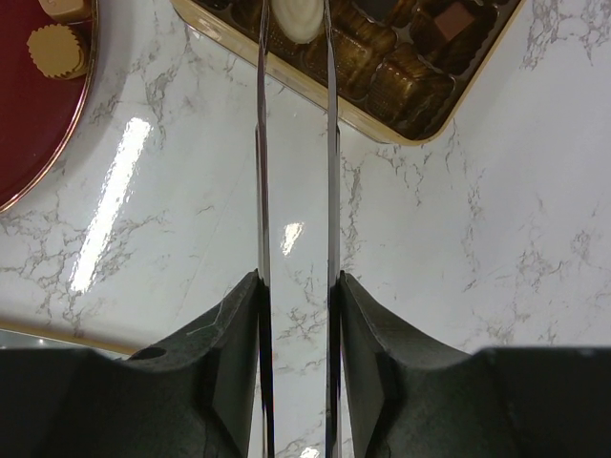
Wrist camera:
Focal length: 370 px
please estimate depth for pixel 98,333
Answer in a sentence.
Answer: The distance between the camera and pixel 98,333 comes out to 280 millimeters.
Need the farther of pixel 547,290 and pixel 206,132 from the camera. Answer in a sentence.
Answer: Of pixel 547,290 and pixel 206,132, the camera is farther from pixel 547,290.
i need the depth for pixel 70,137
Answer in a sentence.
Answer: The depth of pixel 70,137 is 222 millimeters.
